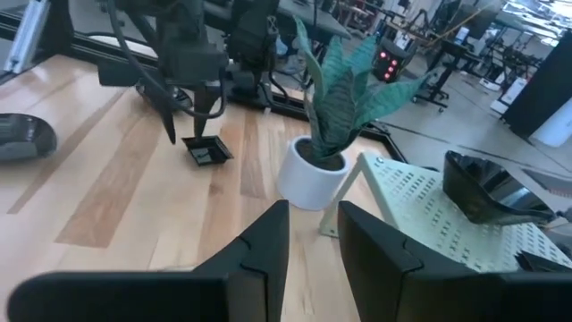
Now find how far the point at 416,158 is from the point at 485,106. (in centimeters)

260.7cm.

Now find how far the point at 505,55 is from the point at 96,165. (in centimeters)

530.8cm.

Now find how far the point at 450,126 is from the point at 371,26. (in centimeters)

202.7cm.

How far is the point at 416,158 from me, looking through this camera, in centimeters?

275.0cm.

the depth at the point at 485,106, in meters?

4.423m.

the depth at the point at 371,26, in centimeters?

451.9cm.

